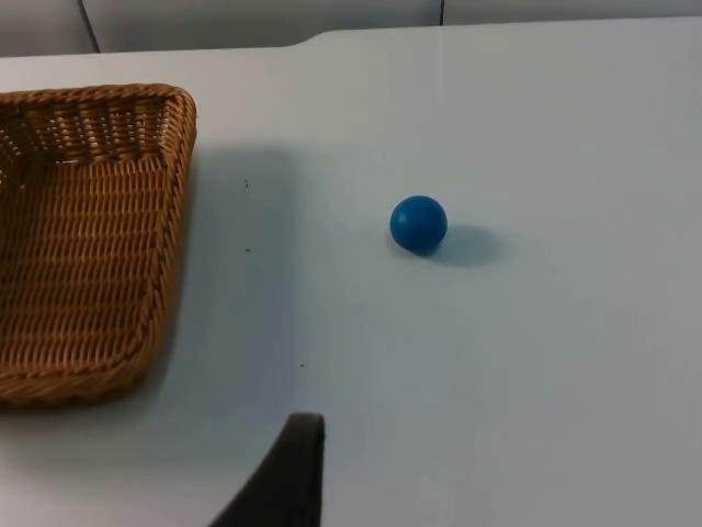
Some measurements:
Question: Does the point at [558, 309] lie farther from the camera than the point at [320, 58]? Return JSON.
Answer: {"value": false}

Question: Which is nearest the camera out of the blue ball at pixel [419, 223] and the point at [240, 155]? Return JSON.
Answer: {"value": "blue ball at pixel [419, 223]"}

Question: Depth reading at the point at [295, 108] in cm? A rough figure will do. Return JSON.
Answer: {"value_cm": 67}

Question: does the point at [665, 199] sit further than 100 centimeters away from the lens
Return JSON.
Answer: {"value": false}

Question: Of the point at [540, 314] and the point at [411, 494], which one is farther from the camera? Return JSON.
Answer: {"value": "point at [540, 314]"}

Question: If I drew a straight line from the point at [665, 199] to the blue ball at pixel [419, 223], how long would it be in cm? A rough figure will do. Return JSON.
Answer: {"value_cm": 22}

